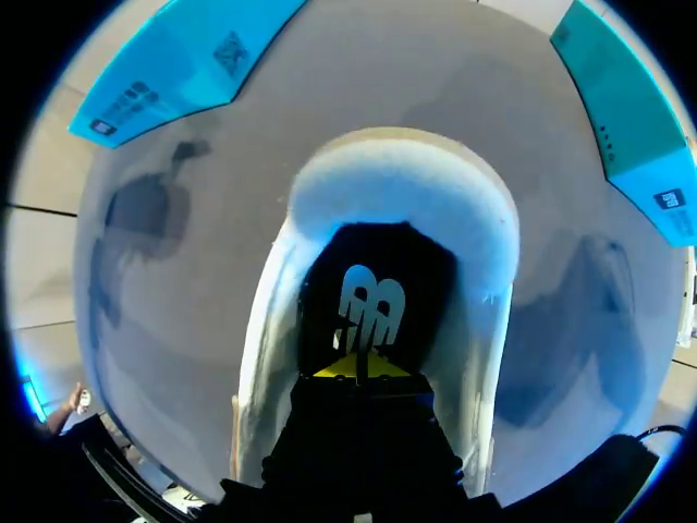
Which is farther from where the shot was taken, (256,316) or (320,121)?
(320,121)

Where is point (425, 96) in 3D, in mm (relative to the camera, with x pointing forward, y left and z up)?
(144, -50, 140)

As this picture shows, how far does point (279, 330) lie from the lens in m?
0.077

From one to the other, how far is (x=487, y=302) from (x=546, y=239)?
14.3 cm

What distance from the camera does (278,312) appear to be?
0.072 m

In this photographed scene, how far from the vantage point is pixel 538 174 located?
138mm

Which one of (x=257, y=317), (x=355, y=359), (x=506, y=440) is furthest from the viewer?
(x=506, y=440)

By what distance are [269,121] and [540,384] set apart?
327 mm

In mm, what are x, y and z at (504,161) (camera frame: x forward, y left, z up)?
(140, -110, 83)

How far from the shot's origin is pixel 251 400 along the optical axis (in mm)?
62

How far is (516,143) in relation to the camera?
139 millimetres

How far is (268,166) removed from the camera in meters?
0.153

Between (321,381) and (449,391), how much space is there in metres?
0.050

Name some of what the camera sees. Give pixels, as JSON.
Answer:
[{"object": "insole", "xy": [376, 263]}]

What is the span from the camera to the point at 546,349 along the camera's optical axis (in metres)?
0.138

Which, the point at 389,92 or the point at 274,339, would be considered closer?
the point at 274,339

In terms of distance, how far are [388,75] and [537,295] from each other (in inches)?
8.63

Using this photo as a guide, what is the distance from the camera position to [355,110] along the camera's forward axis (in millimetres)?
148
